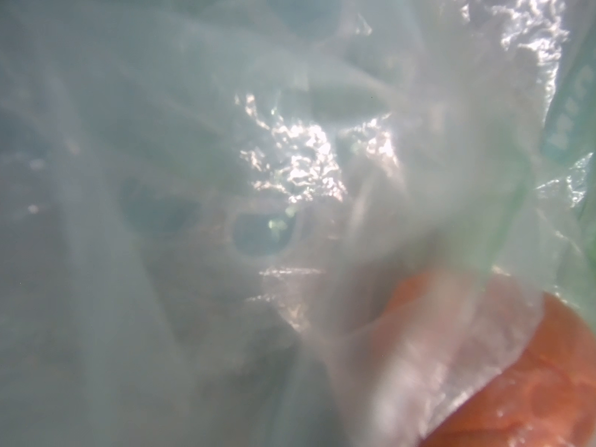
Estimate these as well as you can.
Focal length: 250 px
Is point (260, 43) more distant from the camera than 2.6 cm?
yes
